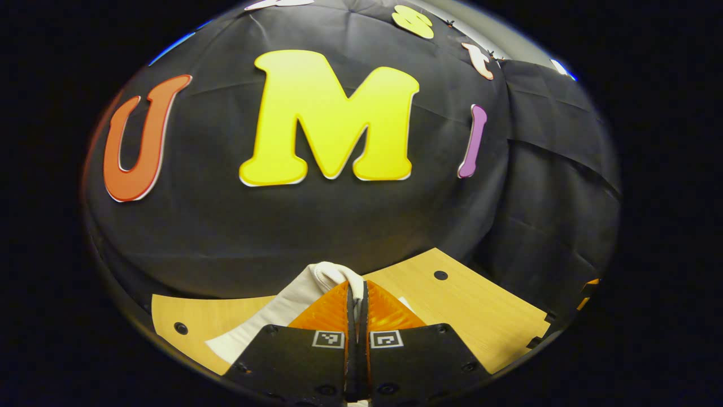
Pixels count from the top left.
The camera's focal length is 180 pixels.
**Question:** Work out how far pixel 418,297 is from the camera's viewpoint.
(A) 275 mm
(B) 446 mm
(C) 170 mm
**Answer:** (B)

**Question:** If I'm looking through this camera, how far away is the cream sleeve seen at 333,275?
(A) 144 mm
(B) 246 mm
(C) 85 mm
**Answer:** (A)

**Question:** As seen in the photo, which lies farther from the camera: pixel 248,181 or the wooden table seen at 486,316?
(A) pixel 248,181
(B) the wooden table seen at 486,316
**Answer:** (B)

